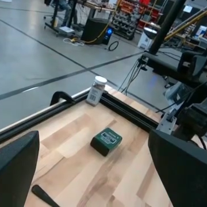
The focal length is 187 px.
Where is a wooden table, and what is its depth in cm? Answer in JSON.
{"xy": [76, 144], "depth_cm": 52.2}
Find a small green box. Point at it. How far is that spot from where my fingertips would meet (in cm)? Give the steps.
Where the fingertips would meet: pixel (94, 137), depth: about 11.0 cm
Small green box: pixel (106, 141), depth: about 52.0 cm
Ahead = object depth - fingertip depth = 52.0 - 11.0 = 41.0 cm
Right of the fingertips: about 7.0 cm
Down from the fingertips: about 8.2 cm
Total distance = sqrt(ahead^2 + right^2 + down^2) = sqrt(41.0^2 + 7.0^2 + 8.2^2) = 42.4 cm
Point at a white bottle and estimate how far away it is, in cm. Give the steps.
Pixel: (94, 91)
Edge pixels: (91, 104), (102, 77)
Size in the image = sqrt((102 - 91)^2 + (104 - 77)^2) = 29 px
True size: about 11.1 cm
Distance from the camera = focal length * true size / size in the image = 187 * 11.1 / 29 = 71.6 cm
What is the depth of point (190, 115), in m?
0.570
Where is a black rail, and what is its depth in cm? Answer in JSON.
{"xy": [2, 138], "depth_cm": 44.9}
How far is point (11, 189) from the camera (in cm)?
7.2
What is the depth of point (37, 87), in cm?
238.8
